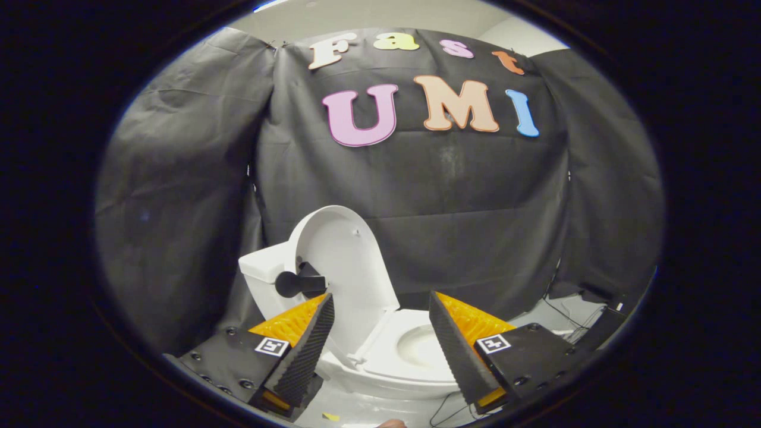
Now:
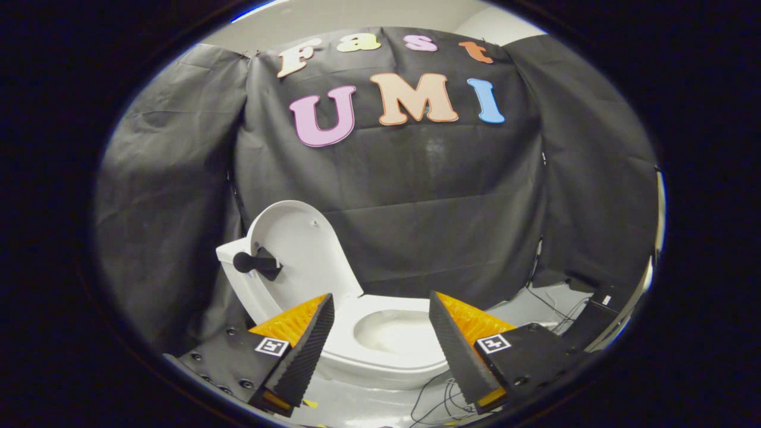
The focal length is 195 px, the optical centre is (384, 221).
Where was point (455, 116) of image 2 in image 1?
[496, 127]
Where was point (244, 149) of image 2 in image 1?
[268, 143]
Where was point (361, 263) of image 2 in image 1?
[392, 274]
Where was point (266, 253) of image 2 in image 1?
[310, 270]
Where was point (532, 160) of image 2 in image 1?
[560, 175]
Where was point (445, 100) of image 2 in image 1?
[487, 110]
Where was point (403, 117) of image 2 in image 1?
[447, 123]
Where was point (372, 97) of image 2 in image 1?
[414, 99]
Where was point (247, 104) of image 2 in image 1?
[273, 95]
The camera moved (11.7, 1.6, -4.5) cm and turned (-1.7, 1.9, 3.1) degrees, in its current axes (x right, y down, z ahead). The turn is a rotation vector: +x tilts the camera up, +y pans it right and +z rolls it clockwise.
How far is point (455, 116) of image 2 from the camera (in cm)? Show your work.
In image 1: (496, 127)
Lens distortion: too large to triangulate
Depth by eye ~ 66.0 cm
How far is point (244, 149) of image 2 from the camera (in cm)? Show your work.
In image 1: (268, 143)
Lens distortion: too large to triangulate
Depth by eye ~ 66.1 cm
